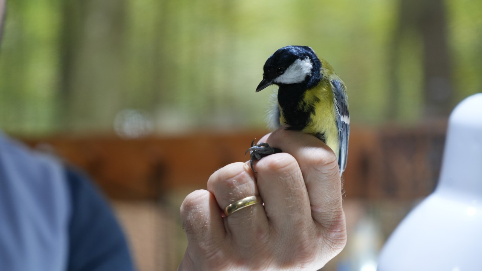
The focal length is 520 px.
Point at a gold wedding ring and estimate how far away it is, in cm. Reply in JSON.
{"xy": [242, 204], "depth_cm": 27.9}
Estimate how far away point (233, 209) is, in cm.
27.9
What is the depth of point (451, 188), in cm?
29.6
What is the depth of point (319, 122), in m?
0.300
